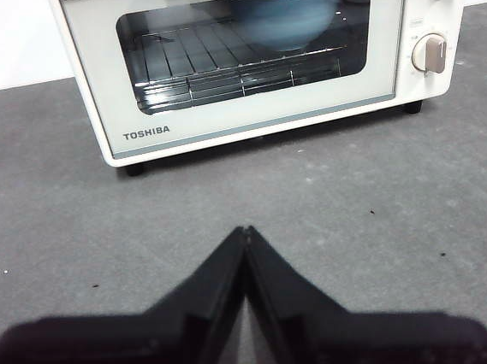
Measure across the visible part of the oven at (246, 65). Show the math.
Real size ≈ 36.8 cm
Edges: (73, 65), (453, 65)
Size in the image = 453 - 73 = 380 px
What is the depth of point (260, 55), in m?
0.356
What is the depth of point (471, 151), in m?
0.375
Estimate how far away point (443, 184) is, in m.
0.338
